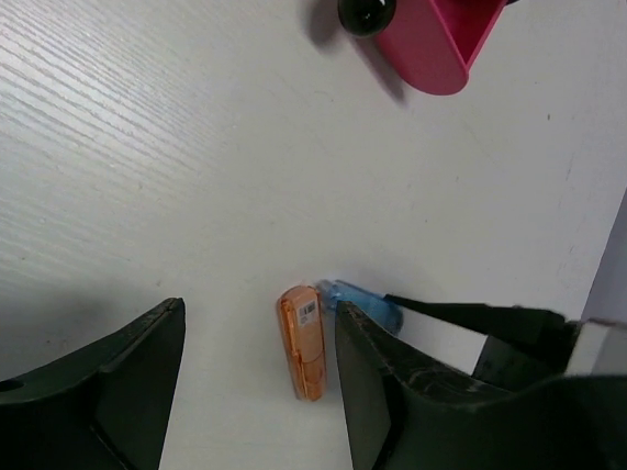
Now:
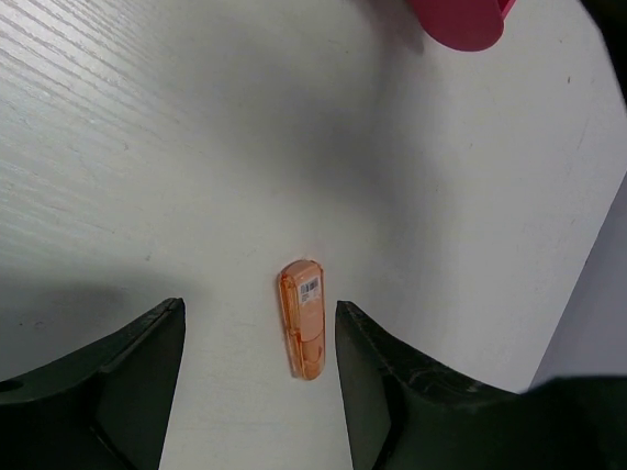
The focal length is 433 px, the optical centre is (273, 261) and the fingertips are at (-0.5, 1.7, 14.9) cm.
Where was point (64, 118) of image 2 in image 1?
[88, 163]
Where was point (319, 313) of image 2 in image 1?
[318, 334]
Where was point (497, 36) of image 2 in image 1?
[464, 83]
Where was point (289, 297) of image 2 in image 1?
[289, 319]
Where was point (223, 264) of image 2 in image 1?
[226, 289]
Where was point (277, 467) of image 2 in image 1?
out of view
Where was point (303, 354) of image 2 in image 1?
[305, 375]
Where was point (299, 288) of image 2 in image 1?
[297, 311]
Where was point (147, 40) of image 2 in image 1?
[158, 97]
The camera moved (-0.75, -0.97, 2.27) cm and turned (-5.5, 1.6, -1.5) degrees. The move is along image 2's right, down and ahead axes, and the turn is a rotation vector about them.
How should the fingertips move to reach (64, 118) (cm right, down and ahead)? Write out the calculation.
Same point in image 1: (88, 163)
Lens distortion: small
With the camera's turn undone = (88, 163) rotated by (5.5, -1.6, 1.5) degrees = (71, 111)
Parallax in x = 71 − 64 = 7 px, too small to triangulate
Depth by eye ≈ 15.4 cm
Right of the camera ≈ -7.6 cm
Down from the camera ≈ -5.2 cm
From the fingertips = (right, down, depth) − fingertips = (-7.6, -5.2, 15.4) − (-0.5, 1.7, 14.9) = (-7.1, -6.9, 0.5) cm
Would closing now pinch that exact spot? no
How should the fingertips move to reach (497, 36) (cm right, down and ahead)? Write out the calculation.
Same point in image 1: (464, 83)
Lens distortion: small
With the camera's turn undone = (464, 83) rotated by (5.5, -1.6, 1.5) degrees = (463, 40)
Parallax in x = 463 − 497 = -34 px
Pixels from centre = 463 − 273 = 190 px
Depth = (focal length × move right − pixels from centre × move ahead) / parallax = (433 × (-0.75) − 190 × 2.27) / (-34) = (-324.75 − 431.3) / (-34) = -756.05 / (-34) = 22.2 cm
Right of the camera ≈ 11.7 cm
Down from the camera ≈ -11.7 cm
From the fingertips = (right, down, depth) − fingertips = (11.7, -11.7, 22.2) − (-0.5, 1.7, 14.9) = (12.2, -13.4, 7.3) cm
Would closing now pinch that exact spot? no
